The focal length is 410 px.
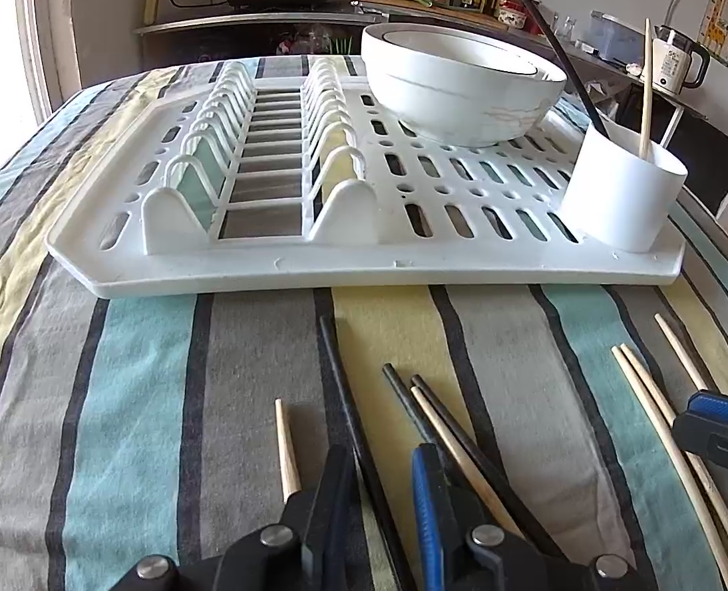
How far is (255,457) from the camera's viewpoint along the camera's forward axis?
0.122 meters

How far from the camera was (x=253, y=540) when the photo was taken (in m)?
0.070

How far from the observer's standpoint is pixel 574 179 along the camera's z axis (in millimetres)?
223

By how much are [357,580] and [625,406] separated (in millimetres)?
133

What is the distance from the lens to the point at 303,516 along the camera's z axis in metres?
0.082

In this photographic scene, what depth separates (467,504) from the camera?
0.085 m

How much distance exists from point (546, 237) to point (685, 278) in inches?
5.15

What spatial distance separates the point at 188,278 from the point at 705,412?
225 millimetres

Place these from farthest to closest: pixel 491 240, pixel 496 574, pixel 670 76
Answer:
pixel 670 76 → pixel 491 240 → pixel 496 574

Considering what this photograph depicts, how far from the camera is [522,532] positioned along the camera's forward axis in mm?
110

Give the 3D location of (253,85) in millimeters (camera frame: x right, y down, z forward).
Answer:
(-105, -204, 345)

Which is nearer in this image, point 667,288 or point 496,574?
point 496,574

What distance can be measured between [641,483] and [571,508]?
0.038m

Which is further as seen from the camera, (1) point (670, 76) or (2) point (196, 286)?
(1) point (670, 76)

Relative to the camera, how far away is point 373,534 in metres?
0.108

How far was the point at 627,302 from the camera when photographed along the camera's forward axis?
7.71 inches

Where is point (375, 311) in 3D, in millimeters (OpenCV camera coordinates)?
(5, 7, 171)

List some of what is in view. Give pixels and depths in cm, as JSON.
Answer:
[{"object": "long black chopstick", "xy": [343, 387], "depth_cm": 14.3}, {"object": "white drying rack", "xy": [279, 277], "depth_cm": 16.4}, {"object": "cup", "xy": [619, 201], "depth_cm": 19.5}, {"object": "wooden chopstick", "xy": [286, 453], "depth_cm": 12.1}]
